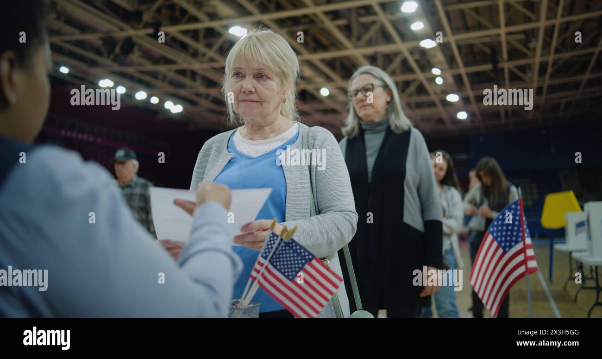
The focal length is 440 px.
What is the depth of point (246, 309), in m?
1.146
